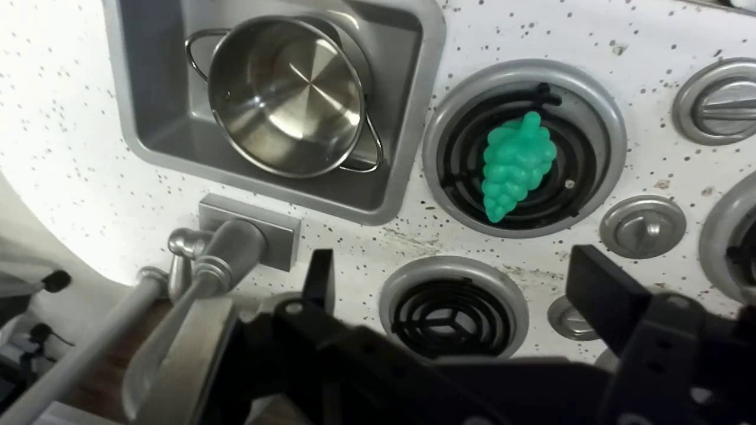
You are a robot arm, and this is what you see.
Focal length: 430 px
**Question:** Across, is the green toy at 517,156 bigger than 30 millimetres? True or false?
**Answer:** True.

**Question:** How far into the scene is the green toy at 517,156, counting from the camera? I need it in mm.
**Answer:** I'd say 261 millimetres.

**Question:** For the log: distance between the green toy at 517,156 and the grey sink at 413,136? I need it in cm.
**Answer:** That's roughly 8.8 centimetres.

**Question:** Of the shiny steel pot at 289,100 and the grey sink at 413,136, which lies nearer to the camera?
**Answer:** The grey sink, I think.

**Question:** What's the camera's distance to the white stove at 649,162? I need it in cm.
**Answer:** Close to 29.3 centimetres.

